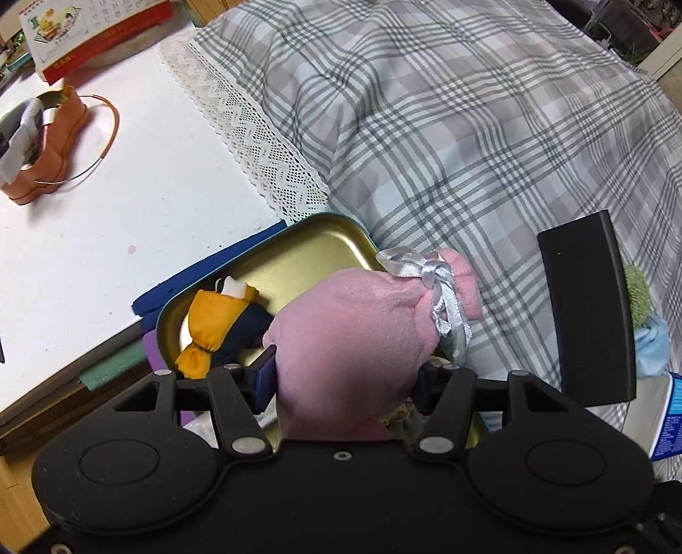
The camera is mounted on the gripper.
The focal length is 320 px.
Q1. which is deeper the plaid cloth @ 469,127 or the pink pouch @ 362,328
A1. The plaid cloth is farther.

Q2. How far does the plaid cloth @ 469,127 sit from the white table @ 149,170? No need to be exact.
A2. That's roughly 34 centimeters.

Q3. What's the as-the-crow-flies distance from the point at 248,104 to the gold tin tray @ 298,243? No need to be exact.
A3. 19 centimeters

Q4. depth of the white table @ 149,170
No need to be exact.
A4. Somewhere near 30 centimeters.

